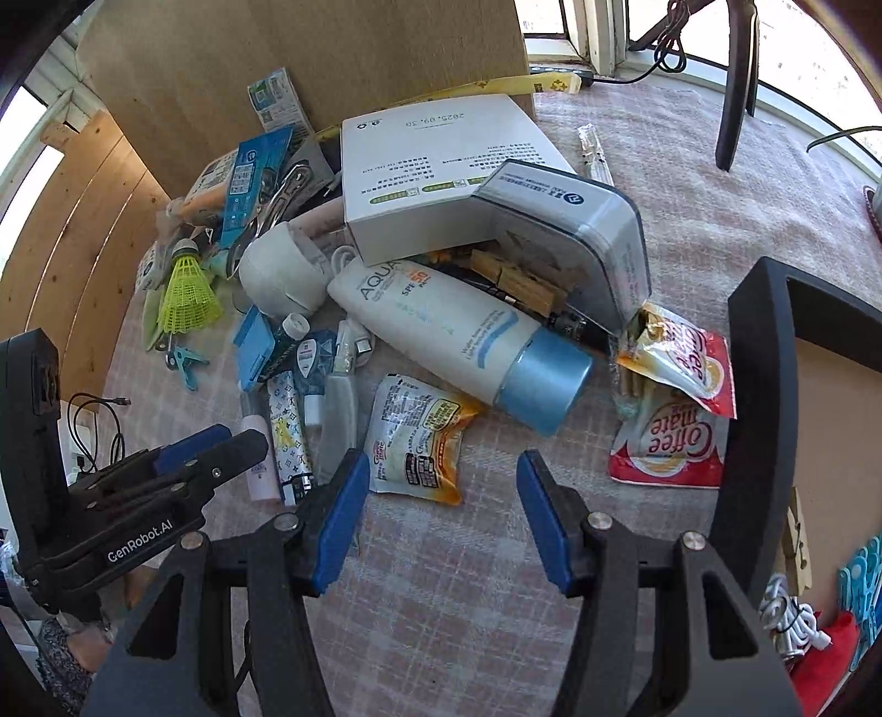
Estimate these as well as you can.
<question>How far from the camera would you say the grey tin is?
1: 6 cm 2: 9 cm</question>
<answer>2</answer>
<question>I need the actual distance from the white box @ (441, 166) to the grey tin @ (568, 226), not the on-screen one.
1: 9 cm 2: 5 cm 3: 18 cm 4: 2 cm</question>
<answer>1</answer>
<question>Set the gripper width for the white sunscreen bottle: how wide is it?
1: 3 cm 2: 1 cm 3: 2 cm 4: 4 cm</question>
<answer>4</answer>
